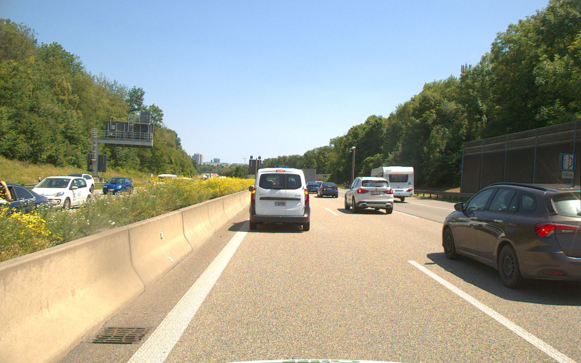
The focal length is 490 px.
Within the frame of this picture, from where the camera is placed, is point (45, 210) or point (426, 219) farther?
point (426, 219)

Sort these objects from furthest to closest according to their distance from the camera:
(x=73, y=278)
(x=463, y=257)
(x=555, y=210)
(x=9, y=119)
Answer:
1. (x=9, y=119)
2. (x=463, y=257)
3. (x=555, y=210)
4. (x=73, y=278)

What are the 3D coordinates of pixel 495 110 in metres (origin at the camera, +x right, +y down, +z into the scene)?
(18.77, -6.10, 45.83)

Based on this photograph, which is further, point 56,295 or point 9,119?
point 9,119

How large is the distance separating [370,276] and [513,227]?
2254 mm

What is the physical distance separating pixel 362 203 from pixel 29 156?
54.5 m

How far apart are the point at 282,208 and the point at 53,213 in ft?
24.2

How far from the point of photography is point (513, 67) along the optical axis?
4511 cm

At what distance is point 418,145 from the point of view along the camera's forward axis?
74.2m

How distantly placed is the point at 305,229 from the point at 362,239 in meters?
2.05

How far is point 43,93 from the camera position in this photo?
7302 cm

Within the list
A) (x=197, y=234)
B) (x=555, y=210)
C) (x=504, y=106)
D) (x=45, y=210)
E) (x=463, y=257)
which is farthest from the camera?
(x=504, y=106)

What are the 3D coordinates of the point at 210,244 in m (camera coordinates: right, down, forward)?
(-1.94, 1.45, 11.21)

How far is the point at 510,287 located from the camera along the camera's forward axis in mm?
7061

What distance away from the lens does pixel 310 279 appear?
750cm

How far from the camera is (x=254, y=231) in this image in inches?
555

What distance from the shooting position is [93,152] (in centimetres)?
6981

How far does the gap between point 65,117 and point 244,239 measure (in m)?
76.4

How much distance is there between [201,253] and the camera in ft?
32.5

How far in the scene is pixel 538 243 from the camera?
21.0 ft

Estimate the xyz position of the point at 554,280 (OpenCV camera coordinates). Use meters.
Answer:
(3.24, 1.22, 6.10)

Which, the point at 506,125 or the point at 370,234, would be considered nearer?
the point at 370,234

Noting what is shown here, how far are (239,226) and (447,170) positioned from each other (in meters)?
53.2
